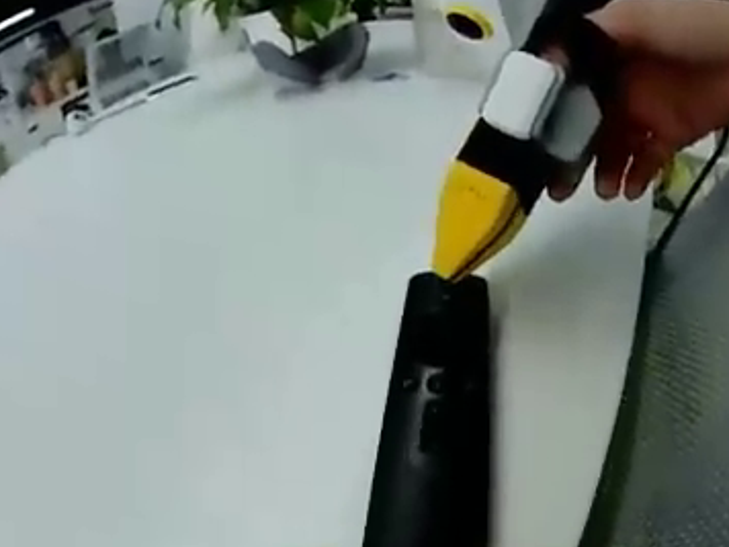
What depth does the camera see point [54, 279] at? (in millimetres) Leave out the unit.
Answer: 285
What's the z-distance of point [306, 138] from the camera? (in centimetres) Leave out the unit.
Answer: 40.9
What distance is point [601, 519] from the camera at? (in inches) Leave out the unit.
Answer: 5.1
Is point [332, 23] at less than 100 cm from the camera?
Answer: Yes.
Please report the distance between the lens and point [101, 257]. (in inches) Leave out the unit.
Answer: 11.5
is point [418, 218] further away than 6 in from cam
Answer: Yes.
